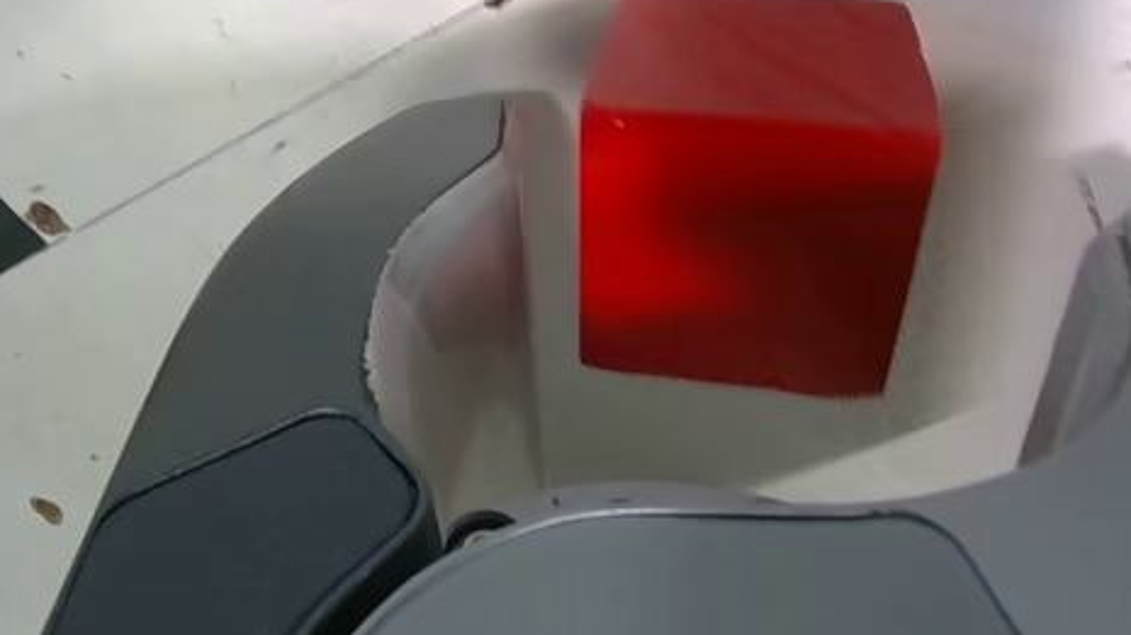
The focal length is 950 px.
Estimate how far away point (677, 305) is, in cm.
11.6
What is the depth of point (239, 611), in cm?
6.2
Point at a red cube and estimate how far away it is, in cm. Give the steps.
Pixel: (757, 125)
Edges: (580, 181), (927, 202)
Size in the image = sqrt((927 - 580)**2 + (202 - 181)**2) = 348 px
True size ~ 3.9 cm
Distance from the camera = focal length * true size / size in the image = 950 * 3.9 / 348 = 10.6 cm
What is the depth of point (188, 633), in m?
0.062
